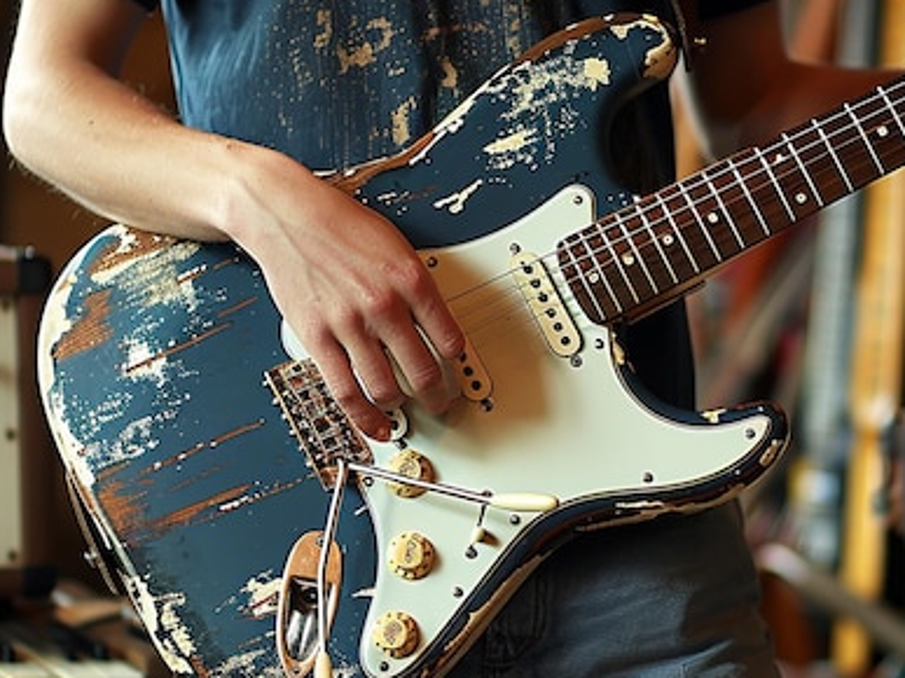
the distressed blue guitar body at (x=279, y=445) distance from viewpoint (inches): 69.3
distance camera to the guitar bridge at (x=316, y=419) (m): 1.758
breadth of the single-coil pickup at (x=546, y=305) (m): 0.020
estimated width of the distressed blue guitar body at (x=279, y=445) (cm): 32.7
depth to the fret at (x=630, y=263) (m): 1.761
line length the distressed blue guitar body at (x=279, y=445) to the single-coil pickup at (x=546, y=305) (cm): 18.6
